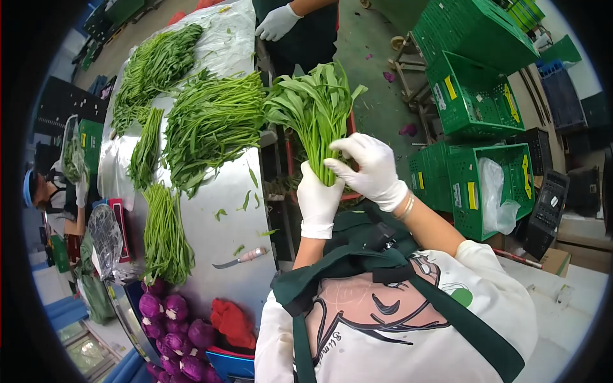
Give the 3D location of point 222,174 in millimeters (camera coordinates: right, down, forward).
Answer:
(-308, -64, 561)

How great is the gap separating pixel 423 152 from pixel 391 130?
339 millimetres

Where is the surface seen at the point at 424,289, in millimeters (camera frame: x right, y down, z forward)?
(127, 116, 195)

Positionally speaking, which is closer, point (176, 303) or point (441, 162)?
point (176, 303)

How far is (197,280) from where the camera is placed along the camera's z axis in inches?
22.23

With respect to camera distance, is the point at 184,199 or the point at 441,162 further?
the point at 441,162

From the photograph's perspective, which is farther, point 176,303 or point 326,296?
point 176,303

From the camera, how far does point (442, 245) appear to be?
0.297 m

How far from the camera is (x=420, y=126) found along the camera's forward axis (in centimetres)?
130.2

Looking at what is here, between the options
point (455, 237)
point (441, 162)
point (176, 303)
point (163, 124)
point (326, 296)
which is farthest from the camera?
point (441, 162)

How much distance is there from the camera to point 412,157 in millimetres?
1330

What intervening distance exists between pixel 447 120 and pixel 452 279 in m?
0.860

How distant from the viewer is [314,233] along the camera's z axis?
0.339 metres

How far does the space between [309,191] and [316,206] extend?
30mm

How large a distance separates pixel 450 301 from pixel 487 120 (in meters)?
1.263

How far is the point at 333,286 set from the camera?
0.252 meters

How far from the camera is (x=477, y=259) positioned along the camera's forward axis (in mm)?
227

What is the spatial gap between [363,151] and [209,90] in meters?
0.517

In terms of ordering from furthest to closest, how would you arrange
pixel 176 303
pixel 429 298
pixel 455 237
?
pixel 176 303 → pixel 455 237 → pixel 429 298

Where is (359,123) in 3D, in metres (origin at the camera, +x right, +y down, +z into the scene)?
(0.295, -0.544, 1.406)

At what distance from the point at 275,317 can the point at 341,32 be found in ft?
7.217

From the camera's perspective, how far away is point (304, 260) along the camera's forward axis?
350mm

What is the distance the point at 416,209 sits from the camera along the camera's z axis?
0.298m
